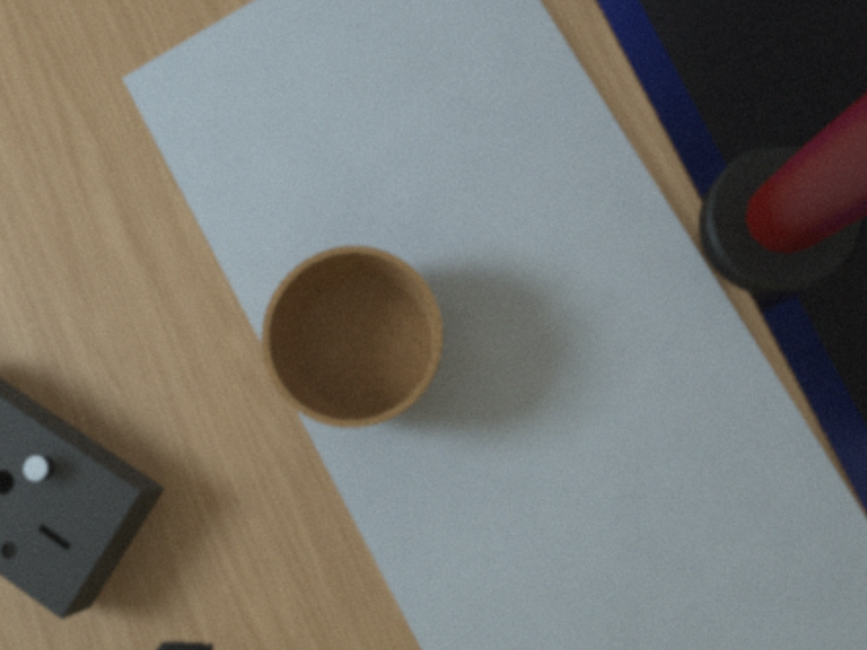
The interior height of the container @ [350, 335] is 4.6 cm.
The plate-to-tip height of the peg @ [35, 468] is 0.9 cm.
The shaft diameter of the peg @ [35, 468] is 1.5 cm.
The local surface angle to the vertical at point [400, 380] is 90°.
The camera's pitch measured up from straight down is 10°.
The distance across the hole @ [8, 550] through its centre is 1.0 cm.
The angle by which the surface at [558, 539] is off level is 0°.
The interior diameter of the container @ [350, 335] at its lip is 9.7 cm.
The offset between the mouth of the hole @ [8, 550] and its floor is 0.4 cm.
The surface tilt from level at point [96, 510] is 0°.
